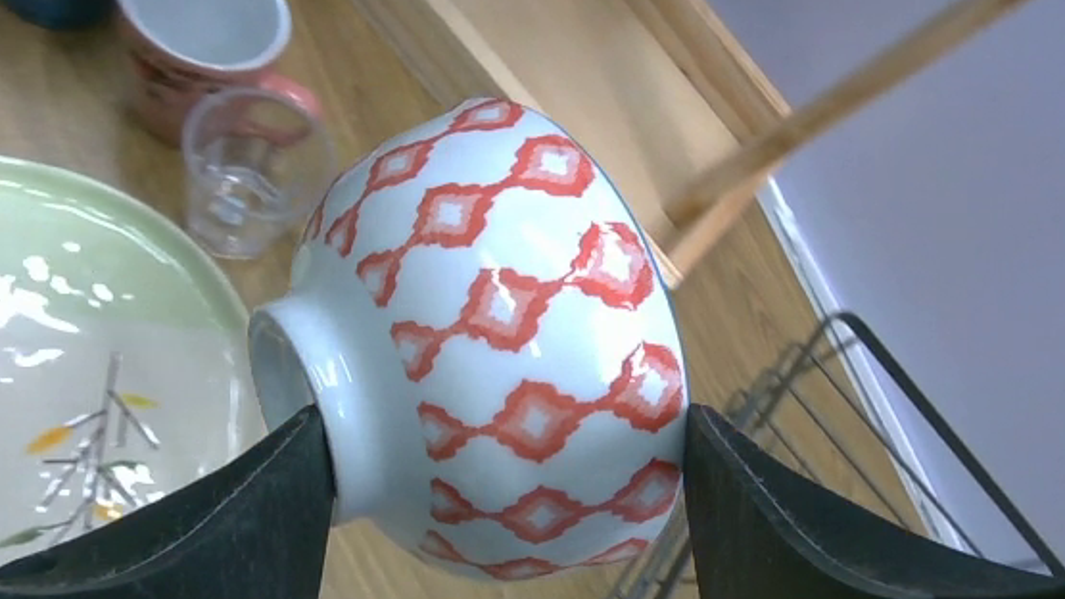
Set the gripper width for the red-patterned bowl: how wide is it?
6.6 cm
How far does the pink mug @ x=202, y=12 sit from the cream plate @ x=66, y=292?
15.4 cm
If I'm looking through this camera, how far away is the cream plate?
29.8 cm
what depth is the red-patterned bowl at
12.9 cm
